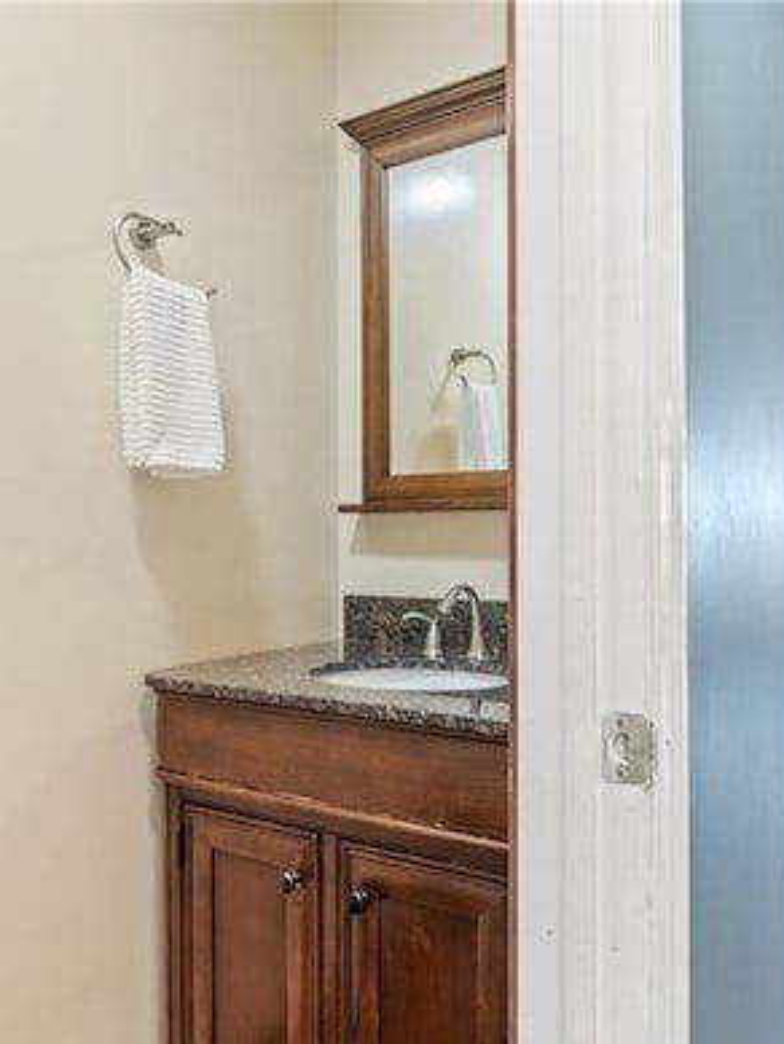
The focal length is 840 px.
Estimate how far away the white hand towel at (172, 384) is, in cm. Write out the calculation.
Opposite edges: (172, 279), (171, 474)
True span ≈ 34.0 cm
Span in the image = sqrt((172 - 171)^2 + (474 - 279)^2) = 195 px
Distance = focal length * true span / span in the image = 840 * 34.0 / 195 = 146.5 cm
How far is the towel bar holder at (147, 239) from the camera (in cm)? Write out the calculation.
Opposite edges: (117, 257), (218, 288)
True span ≈ 18.8 cm
Span in the image = sqrt((218 - 117)^2 + (288 - 257)^2) = 106 px
Distance = focal length * true span / span in the image = 840 * 18.8 / 106 = 149.0 cm
